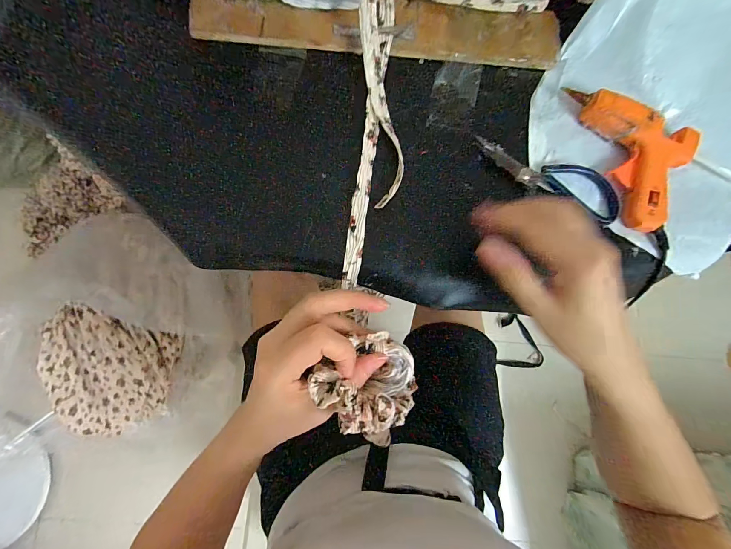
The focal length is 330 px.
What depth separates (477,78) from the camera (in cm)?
33.8

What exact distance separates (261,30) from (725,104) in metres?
0.47

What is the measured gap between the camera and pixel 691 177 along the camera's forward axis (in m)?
0.35

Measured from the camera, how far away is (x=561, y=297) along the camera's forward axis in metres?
0.23

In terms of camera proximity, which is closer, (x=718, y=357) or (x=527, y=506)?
(x=527, y=506)

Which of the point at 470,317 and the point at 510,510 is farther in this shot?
the point at 510,510

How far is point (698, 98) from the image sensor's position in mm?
340

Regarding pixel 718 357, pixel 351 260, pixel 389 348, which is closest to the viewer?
pixel 389 348

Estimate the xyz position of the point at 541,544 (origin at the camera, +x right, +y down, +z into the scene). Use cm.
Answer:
(53.7, 82.4, 101.4)

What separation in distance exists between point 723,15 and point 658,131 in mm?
126

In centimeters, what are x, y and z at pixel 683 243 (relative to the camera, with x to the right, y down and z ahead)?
(34.9, -3.4, 36.4)

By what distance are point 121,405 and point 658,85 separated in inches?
39.83

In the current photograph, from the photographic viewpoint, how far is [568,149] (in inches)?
13.46

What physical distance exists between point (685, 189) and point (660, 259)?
92 millimetres

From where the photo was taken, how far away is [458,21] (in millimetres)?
331

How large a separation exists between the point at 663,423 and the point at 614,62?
1.124ft

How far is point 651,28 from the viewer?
1.052 ft

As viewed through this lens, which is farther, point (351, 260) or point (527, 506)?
point (527, 506)

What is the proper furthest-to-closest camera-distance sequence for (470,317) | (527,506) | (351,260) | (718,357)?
(718,357) → (527,506) → (470,317) → (351,260)

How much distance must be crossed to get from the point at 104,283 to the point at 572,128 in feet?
2.58

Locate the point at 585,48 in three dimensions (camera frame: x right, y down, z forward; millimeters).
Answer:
(224, -230, 338)

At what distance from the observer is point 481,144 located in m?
0.33

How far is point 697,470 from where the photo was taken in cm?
29.0
